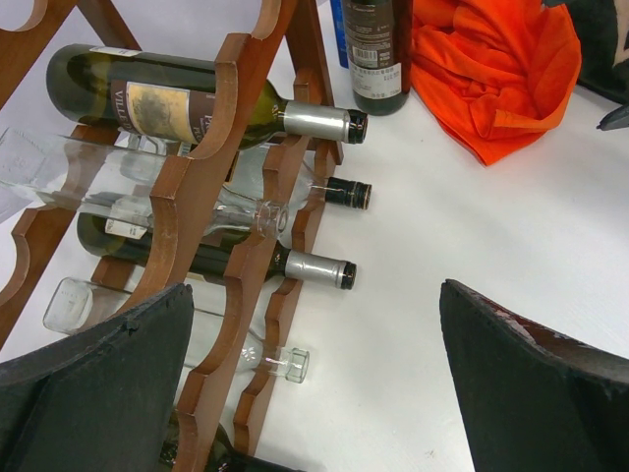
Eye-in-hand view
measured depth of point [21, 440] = 2.5 in
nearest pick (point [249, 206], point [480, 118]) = point [249, 206]
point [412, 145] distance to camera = 20.5 in
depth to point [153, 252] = 8.8 in
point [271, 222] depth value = 12.7 in
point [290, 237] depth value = 18.0 in
